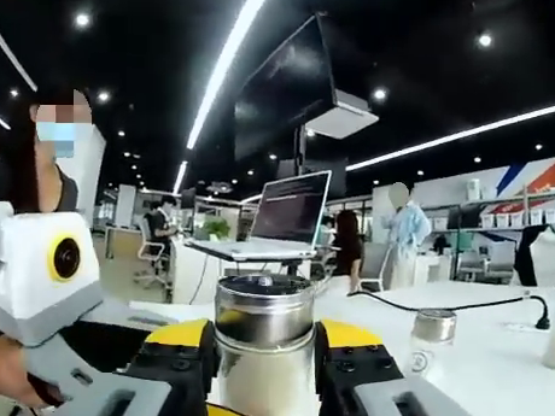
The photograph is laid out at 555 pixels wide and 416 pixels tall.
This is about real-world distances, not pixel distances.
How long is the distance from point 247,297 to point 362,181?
6094 millimetres

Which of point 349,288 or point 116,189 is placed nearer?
point 349,288

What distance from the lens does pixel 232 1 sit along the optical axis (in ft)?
5.979

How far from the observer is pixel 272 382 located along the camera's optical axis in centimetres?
9.1

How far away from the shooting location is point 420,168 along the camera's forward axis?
5107mm

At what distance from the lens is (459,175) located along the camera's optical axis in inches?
176.51

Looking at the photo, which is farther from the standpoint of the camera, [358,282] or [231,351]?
[358,282]

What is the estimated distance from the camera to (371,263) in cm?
244.9

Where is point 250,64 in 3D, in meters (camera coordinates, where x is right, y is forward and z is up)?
(-0.325, 2.875, 1.828)

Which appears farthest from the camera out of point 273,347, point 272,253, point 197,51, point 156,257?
point 156,257

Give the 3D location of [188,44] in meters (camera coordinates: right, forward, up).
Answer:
(-1.003, 2.397, 1.916)

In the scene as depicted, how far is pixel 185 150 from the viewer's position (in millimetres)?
5558

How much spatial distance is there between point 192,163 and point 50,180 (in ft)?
19.811

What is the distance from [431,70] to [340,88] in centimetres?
129.6

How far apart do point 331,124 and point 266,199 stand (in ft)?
9.067

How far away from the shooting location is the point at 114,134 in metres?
4.663

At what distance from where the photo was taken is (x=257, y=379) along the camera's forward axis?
0.301 feet

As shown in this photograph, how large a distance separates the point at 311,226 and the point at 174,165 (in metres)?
6.331

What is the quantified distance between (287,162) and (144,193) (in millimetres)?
5297

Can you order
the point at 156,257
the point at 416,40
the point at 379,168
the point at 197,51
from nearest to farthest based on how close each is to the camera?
the point at 416,40 < the point at 197,51 < the point at 156,257 < the point at 379,168

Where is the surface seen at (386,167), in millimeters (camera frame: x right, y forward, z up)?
(2480, 5380, 925)

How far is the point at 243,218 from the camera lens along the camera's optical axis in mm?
6475

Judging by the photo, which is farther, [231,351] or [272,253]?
[272,253]
